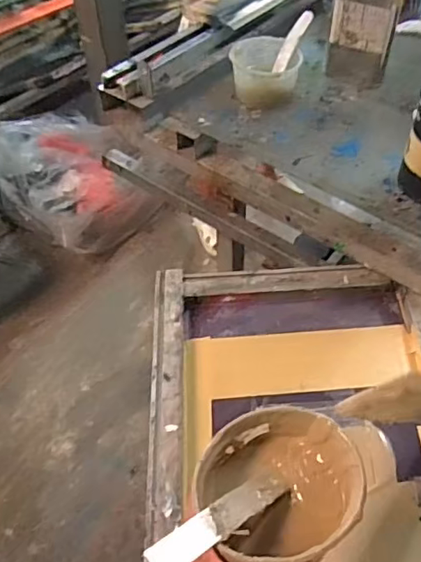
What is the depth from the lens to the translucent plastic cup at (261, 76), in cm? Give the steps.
Opposite edges: (228, 56), (302, 56)
True size across the view ~ 12.5 cm
Size in the image = 302 - 228 = 74 px
Focal length ~ 540 px
Depth = focal length * true size / size in the image = 540 * 12.5 / 74 = 91.2 cm
